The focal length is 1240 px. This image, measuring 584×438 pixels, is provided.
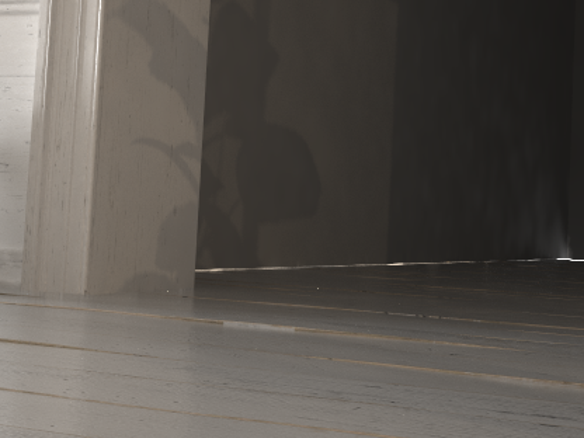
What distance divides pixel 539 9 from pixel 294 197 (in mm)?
3475

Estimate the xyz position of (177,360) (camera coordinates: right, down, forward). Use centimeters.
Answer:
(-13, 16, 142)

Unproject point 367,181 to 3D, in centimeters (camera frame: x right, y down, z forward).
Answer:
(29, -15, 487)

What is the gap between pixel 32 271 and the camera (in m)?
2.43

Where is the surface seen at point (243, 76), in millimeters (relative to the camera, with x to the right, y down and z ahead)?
(-153, -449, 3889)

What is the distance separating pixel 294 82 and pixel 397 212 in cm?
115

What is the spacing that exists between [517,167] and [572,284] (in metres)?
2.88

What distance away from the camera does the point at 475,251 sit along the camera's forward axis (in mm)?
6212

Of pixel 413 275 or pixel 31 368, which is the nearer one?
pixel 31 368

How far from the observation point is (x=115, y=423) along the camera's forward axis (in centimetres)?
98

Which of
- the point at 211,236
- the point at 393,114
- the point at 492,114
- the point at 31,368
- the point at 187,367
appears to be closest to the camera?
the point at 31,368

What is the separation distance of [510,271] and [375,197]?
62 cm

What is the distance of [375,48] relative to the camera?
4.89 meters

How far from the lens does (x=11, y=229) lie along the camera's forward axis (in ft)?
8.25

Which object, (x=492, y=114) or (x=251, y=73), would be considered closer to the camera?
(x=251, y=73)

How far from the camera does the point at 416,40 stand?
532 centimetres

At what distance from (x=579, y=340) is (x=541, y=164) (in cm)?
554

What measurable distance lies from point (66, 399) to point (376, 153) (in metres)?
3.92

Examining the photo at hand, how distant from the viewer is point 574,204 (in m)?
8.04

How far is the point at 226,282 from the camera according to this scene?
3096 mm

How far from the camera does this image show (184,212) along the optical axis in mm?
2730

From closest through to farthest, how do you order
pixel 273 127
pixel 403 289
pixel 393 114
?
pixel 403 289, pixel 273 127, pixel 393 114

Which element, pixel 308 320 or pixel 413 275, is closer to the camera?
pixel 308 320
